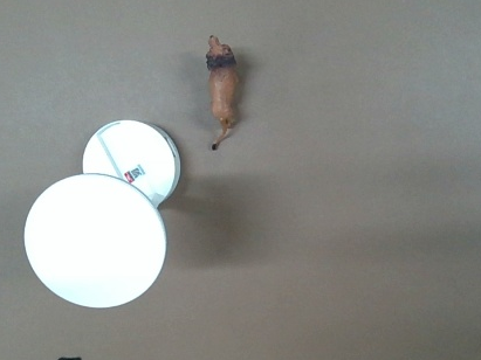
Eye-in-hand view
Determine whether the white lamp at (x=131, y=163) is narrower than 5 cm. no
